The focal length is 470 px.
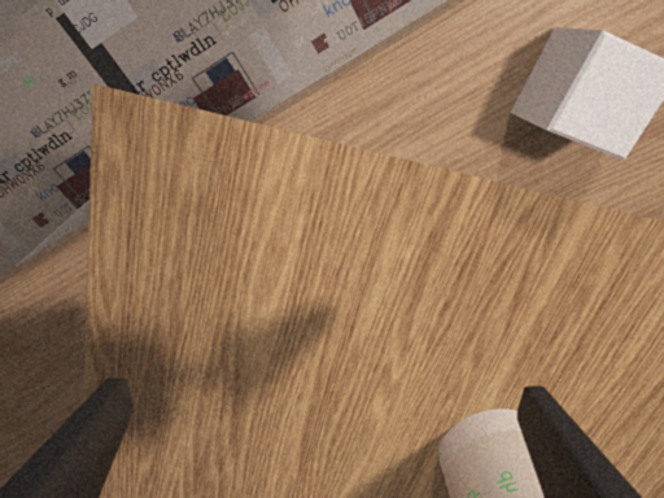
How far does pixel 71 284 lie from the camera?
21.0 centimetres

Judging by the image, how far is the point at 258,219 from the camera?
0.661ft

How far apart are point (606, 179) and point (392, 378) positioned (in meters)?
0.139

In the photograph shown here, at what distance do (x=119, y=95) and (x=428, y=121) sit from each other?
0.391 feet

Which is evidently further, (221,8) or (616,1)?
(221,8)

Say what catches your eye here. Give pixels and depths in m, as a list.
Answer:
- cube (593, 90): 0.153 m

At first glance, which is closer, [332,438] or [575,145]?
[575,145]

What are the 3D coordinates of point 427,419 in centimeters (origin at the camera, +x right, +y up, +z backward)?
(5.4, -9.7, -26.3)

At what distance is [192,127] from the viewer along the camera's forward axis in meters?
0.182

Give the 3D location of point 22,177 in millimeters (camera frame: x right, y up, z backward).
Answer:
(-688, 160, -1036)

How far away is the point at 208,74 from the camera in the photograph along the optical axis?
963mm

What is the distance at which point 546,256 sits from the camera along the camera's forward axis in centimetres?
21.9

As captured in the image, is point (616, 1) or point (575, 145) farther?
point (575, 145)

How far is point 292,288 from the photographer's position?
0.218 m

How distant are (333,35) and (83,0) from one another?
48.3 centimetres

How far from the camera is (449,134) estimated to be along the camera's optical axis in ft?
0.623

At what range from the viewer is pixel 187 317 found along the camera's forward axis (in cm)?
22.2

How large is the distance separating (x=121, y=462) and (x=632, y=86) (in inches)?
11.82
